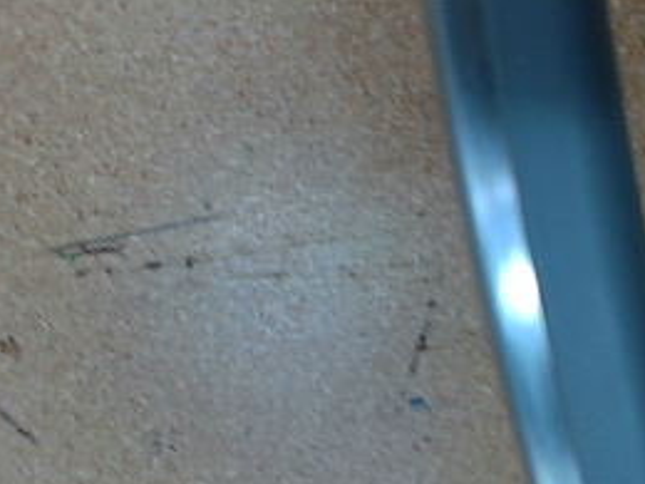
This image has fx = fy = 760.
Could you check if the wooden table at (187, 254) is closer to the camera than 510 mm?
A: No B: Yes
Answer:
B
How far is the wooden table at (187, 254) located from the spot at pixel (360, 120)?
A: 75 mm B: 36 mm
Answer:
A
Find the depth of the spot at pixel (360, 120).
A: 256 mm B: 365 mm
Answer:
A
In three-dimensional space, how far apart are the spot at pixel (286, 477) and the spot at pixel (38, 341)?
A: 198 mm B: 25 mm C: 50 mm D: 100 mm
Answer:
D
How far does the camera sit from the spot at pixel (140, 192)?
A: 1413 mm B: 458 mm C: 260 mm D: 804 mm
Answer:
C
